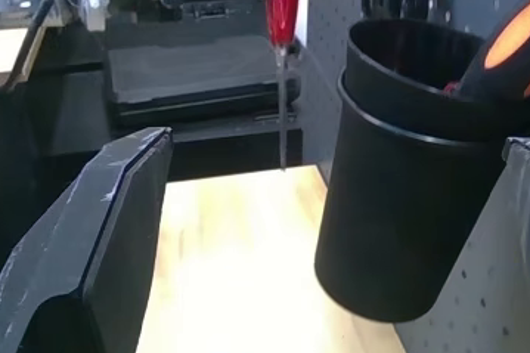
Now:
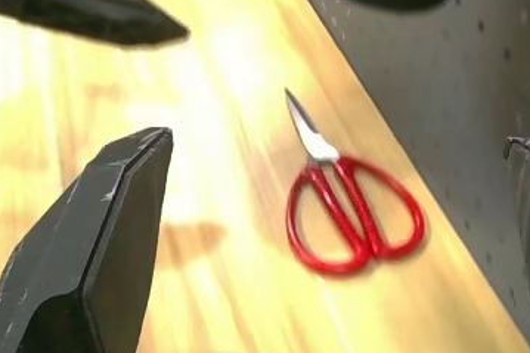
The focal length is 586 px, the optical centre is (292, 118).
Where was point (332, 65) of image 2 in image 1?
hidden
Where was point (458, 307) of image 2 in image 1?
out of view
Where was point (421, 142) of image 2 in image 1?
out of view
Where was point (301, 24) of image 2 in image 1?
hidden
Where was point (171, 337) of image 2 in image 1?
out of view
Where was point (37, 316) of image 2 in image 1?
on the gripper
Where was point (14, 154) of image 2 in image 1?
out of view
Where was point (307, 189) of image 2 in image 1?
out of view
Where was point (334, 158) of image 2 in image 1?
out of view
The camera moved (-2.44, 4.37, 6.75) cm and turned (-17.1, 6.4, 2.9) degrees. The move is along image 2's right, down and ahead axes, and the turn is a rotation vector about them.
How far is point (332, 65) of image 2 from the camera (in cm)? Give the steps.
In image 1: hidden, so can't triangulate
Depth by eye ≈ 49.1 cm
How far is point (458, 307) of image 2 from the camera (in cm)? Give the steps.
In image 1: out of view, so can't triangulate
Depth by eye ≈ 34.5 cm
